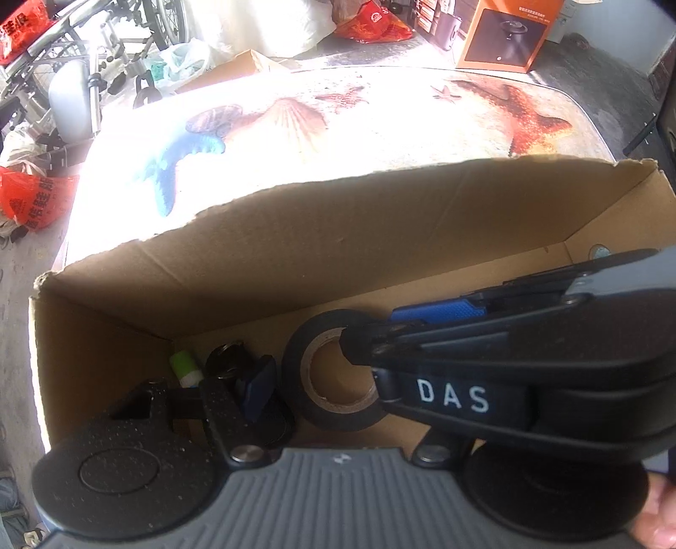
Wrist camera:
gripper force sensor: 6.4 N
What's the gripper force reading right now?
6.4 N
Camera-to-black tape roll at pixel (295, 362) range? Report lengths in millimeters. Just the number.
166
Hey, which is nearer the camera, the spot at pixel (353, 252) or the spot at pixel (403, 281)?
spot at pixel (353, 252)
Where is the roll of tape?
It's inside the open cardboard box, to the right of the small cylinder with a green end.
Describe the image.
A black gripper marked DAS reaches into an open cardboard box holding a few small items, with a seashell-and-starfish-patterned surface and clutter behind it.
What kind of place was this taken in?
It looks like a cluttered storage or work area with a bare grey floor.
Which one's nearer, the orange carton at pixel (507, 38) or the small green-and-white cylinder at pixel (185, 367)?
small green-and-white cylinder
